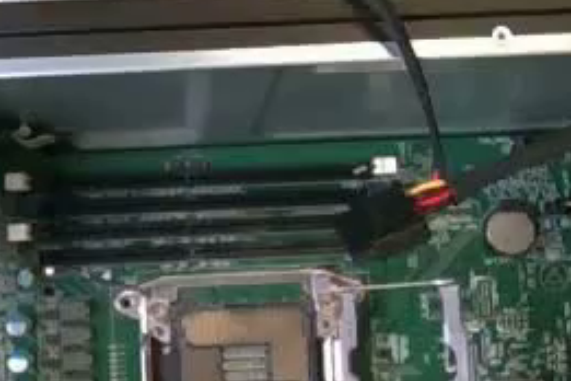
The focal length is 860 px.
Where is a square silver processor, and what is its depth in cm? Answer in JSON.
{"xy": [246, 375], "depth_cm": 36.0}
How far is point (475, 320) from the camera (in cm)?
36.2
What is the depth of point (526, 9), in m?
0.214
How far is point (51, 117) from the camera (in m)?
0.315
